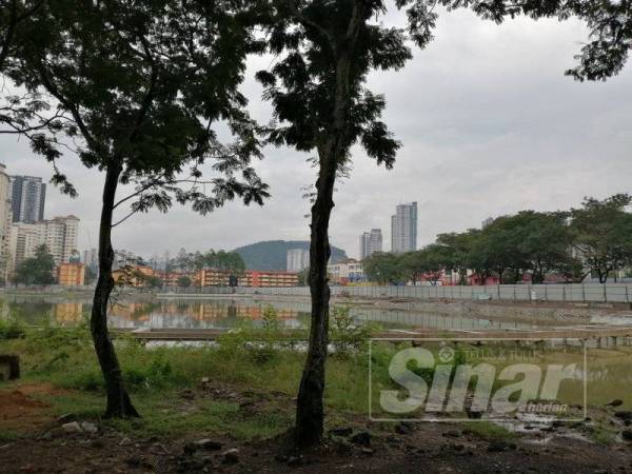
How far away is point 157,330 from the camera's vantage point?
49.2 feet

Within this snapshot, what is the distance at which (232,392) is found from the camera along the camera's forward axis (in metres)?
7.23

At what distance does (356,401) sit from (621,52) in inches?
209

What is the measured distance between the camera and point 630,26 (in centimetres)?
569

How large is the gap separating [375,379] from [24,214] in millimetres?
30548

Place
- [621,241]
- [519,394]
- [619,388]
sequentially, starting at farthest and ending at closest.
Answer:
[621,241] → [619,388] → [519,394]

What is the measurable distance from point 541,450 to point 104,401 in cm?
506

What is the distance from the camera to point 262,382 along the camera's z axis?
784 cm

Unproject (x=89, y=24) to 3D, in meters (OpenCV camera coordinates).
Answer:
(-2.45, -2.29, 5.49)

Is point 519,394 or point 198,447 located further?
point 519,394

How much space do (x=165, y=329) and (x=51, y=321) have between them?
3.57 metres

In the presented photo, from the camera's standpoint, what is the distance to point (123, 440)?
15.3 ft

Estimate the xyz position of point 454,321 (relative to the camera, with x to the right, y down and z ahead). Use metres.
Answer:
(8.13, 4.98, 29.84)

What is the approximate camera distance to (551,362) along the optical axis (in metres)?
12.3

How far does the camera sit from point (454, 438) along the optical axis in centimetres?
511

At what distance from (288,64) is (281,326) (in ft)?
19.0

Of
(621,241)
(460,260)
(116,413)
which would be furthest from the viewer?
(460,260)

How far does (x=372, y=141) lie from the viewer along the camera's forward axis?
5750mm

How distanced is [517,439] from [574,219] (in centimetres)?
4049

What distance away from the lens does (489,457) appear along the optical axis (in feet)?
14.3

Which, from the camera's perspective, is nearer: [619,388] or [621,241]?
[619,388]

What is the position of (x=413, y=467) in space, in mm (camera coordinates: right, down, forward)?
(769, 1816, 4012)

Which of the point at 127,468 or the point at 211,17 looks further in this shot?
the point at 211,17
